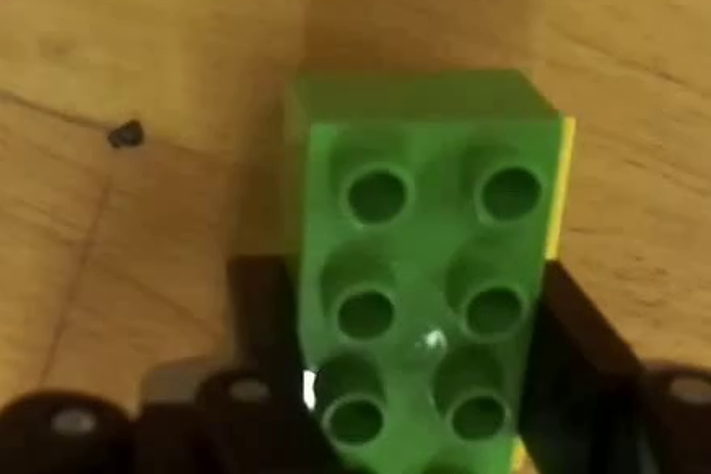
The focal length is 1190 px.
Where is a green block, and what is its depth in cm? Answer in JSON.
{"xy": [422, 212], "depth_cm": 15.0}
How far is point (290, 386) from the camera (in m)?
0.129
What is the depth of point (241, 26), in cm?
20.6
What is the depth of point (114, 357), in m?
0.219
